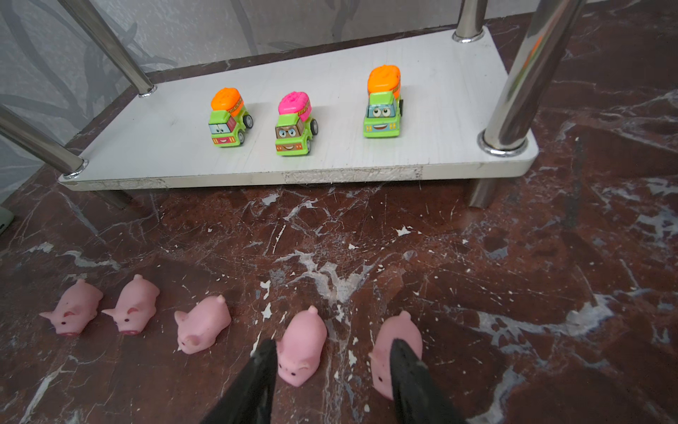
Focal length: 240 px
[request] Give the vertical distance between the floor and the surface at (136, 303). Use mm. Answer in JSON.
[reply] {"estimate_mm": 23}
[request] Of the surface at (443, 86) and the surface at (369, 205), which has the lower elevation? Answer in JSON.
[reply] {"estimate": "surface at (369, 205)"}
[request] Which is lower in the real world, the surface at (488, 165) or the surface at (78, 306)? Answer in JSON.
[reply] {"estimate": "surface at (78, 306)"}
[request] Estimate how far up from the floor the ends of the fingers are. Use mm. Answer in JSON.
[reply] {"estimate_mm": 101}
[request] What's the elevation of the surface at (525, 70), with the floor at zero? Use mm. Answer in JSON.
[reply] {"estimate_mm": 116}
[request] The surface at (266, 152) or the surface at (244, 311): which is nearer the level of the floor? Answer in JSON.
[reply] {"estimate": "surface at (244, 311)"}
